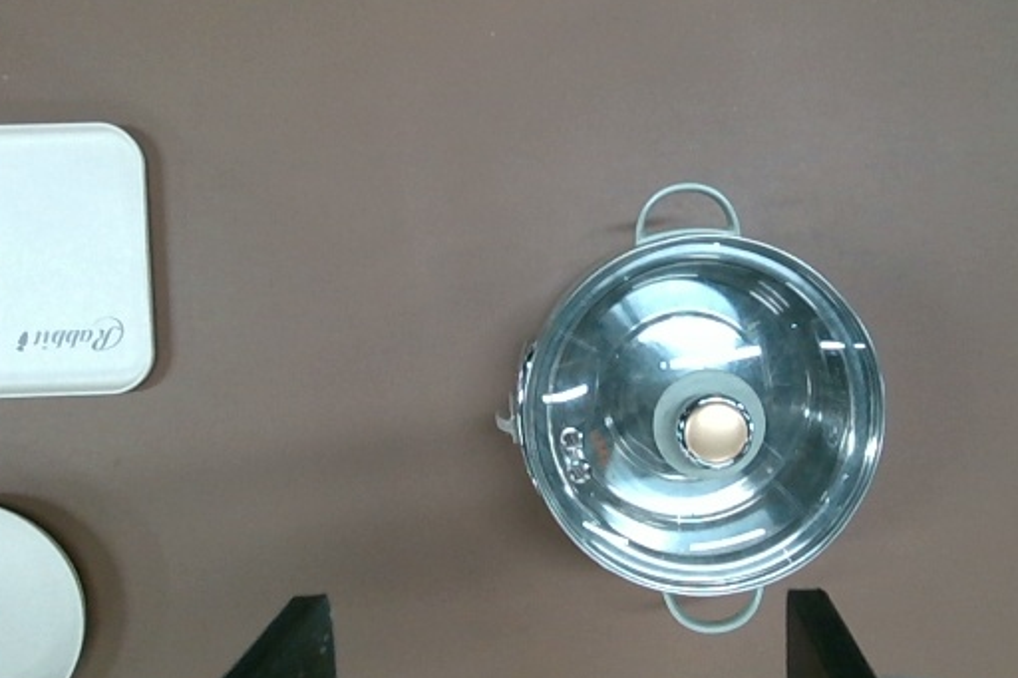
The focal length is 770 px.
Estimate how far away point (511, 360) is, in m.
0.641
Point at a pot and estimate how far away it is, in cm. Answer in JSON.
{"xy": [696, 416], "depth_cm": 45.8}
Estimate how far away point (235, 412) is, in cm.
63.8
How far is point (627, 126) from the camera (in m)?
0.634
